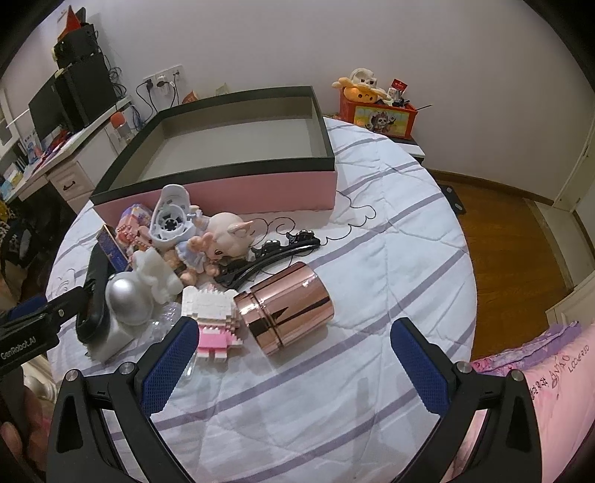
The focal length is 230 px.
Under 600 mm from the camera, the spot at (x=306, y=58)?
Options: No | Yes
No
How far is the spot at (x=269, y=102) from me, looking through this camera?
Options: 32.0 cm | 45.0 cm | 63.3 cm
32.0 cm
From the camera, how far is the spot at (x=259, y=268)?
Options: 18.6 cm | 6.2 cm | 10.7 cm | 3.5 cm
18.6 cm
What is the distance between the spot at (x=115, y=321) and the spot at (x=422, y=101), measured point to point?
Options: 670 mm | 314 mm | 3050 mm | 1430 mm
1430 mm
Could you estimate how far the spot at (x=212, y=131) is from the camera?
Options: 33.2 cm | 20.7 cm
33.2 cm
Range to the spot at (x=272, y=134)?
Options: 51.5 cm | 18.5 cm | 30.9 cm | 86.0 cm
30.9 cm
